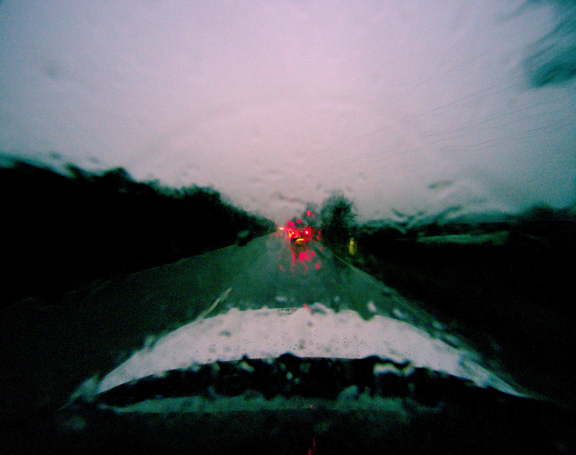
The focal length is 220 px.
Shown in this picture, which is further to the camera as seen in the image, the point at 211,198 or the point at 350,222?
the point at 350,222

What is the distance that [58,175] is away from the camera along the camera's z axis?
10443 mm

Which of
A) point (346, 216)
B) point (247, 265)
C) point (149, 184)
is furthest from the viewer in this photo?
point (346, 216)

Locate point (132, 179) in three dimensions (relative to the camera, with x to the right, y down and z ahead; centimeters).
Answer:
(-1093, -314, 1474)

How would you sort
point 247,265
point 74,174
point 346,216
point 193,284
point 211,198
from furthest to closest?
point 346,216 → point 211,198 → point 74,174 → point 247,265 → point 193,284

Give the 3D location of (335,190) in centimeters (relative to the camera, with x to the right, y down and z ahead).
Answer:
(756, -610, 3787)

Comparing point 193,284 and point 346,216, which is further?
point 346,216

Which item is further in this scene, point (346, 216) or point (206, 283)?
point (346, 216)

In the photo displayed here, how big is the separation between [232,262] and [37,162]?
35.6 ft

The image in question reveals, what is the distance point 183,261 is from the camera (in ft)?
33.9

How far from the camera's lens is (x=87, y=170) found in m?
11.8

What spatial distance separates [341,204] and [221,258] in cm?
2594

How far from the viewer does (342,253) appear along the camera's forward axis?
1184 centimetres

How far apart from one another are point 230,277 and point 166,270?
3168 millimetres

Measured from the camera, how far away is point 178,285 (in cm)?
586

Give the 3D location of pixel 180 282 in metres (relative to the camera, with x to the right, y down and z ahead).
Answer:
(-3.25, 1.61, 6.27)

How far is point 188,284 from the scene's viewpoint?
19.5 feet

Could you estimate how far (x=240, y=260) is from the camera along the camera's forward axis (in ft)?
32.9

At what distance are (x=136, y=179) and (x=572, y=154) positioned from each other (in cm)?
2782

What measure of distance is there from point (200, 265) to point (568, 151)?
21774 mm

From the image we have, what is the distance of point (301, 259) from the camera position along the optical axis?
17.8m

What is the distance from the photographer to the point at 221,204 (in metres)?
31.0

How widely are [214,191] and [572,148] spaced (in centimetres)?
3097
